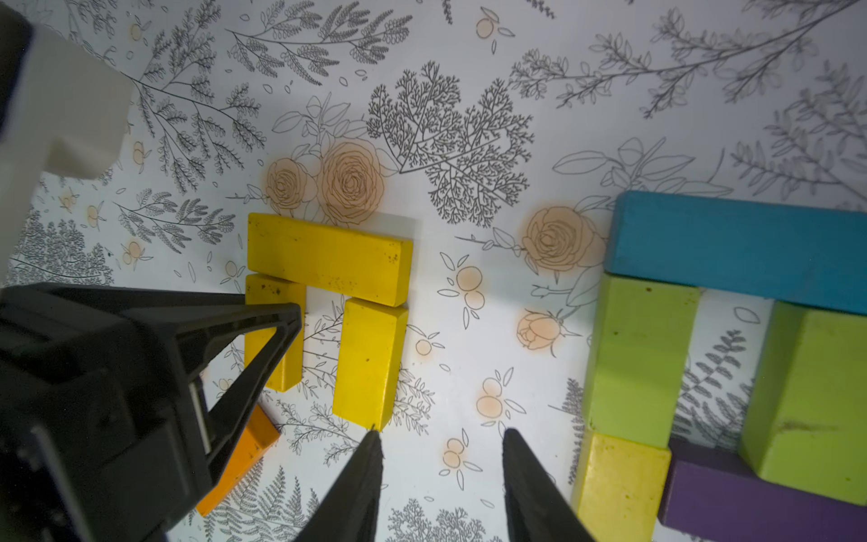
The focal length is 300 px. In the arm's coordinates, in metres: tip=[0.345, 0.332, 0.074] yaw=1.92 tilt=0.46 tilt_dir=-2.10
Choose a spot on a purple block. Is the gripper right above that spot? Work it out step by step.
Purple block: pixel (720, 503)
Where the gripper would land: (475, 368)
Offset right in the image ≈ 0.096 m
Offset up in the image ≈ -0.032 m
Image right, in the arm's axes = (cos(yaw), sin(yaw)) = (cos(1.92), sin(1.92)) = (-0.342, 0.940)
Image up, in the arm's axes = (-sin(yaw), cos(yaw)) = (-0.940, -0.342)
Move = offset right × image right + offset up × image up = 0.096 × (-0.342, 0.940) + (-0.032) × (-0.940, -0.342) = (-0.003, 0.101) m
Goal = tip + move = (0.345, 0.332) + (-0.003, 0.101) = (0.342, 0.433) m
Distance to move = √((-0.003)² + 0.101²) = 0.101 m
Lined up (within 0.02 m)? 0.101 ≥ 0.02, so no
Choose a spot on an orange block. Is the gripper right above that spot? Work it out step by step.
Orange block: pixel (260, 435)
Where the gripper would land: (475, 368)
Offset right in the image ≈ -0.131 m
Offset up in the image ≈ -0.053 m
Image right, in the arm's axes = (cos(yaw), sin(yaw)) = (cos(1.92), sin(1.92)) = (-0.342, 0.940)
Image up, in the arm's axes = (-sin(yaw), cos(yaw)) = (-0.940, -0.342)
Move = offset right × image right + offset up × image up = -0.131 × (-0.342, 0.940) + (-0.053) × (-0.940, -0.342) = (0.095, -0.105) m
Goal = tip + move = (0.345, 0.332) + (0.095, -0.105) = (0.440, 0.227) m
Distance to move = √(0.095² + (-0.105)²) = 0.142 m
Lined up (within 0.02 m)? 0.142 ≥ 0.02, so no
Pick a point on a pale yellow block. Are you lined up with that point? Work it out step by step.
Pale yellow block: pixel (621, 467)
Where the gripper would land: (475, 368)
Offset right in the image ≈ 0.062 m
Offset up in the image ≈ -0.026 m
Image right, in the arm's axes = (cos(yaw), sin(yaw)) = (cos(1.92), sin(1.92)) = (-0.342, 0.940)
Image up, in the arm's axes = (-sin(yaw), cos(yaw)) = (-0.940, -0.342)
Move = offset right × image right + offset up × image up = 0.062 × (-0.342, 0.940) + (-0.026) × (-0.940, -0.342) = (0.003, 0.067) m
Goal = tip + move = (0.345, 0.332) + (0.003, 0.067) = (0.348, 0.399) m
Distance to move = √(0.003² + 0.067²) = 0.067 m
Lined up (within 0.02 m)? 0.067 ≥ 0.02, so no
